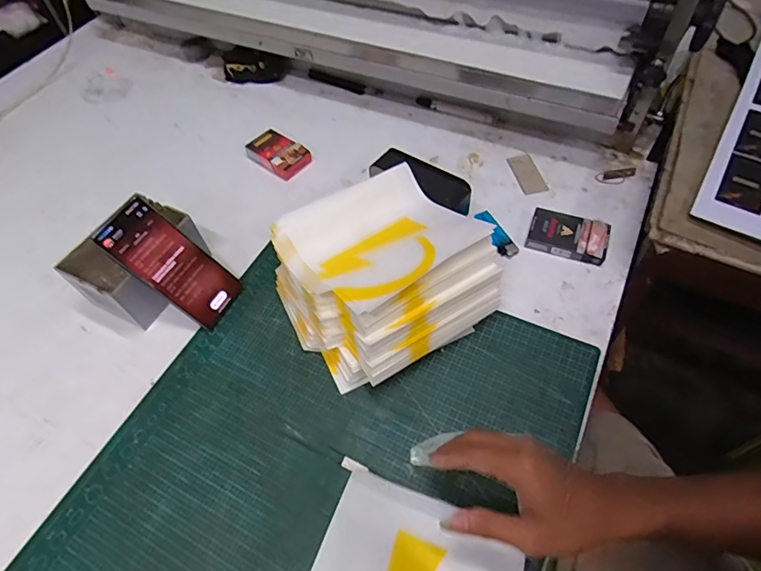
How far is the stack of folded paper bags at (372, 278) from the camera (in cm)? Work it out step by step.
Edge pixels: (288, 317), (492, 226)
Actual span across the view: about 26.1 cm
Span in the image = sqrt((492 - 288)^2 + (317 - 226)^2) = 223 px
Focal length: about 460 px
Depth = focal length * actual span / span in the image = 460 * 26.1 / 223 = 53.8 cm
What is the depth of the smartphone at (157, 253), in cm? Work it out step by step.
Edge pixels: (113, 214), (226, 309)
Actual span across the view: about 17.8 cm
Span in the image = sqrt((226 - 113)^2 + (309 - 214)^2) = 148 px
Depth = focal length * actual span / span in the image = 460 * 17.8 / 148 = 55.3 cm
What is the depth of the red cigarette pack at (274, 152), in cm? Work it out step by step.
Edge pixels: (253, 139), (302, 169)
Actual span across the view: about 9.2 cm
Span in the image = sqrt((302 - 253)^2 + (169 - 139)^2) = 57 px
Depth = focal length * actual span / span in the image = 460 * 9.2 / 57 = 74.2 cm
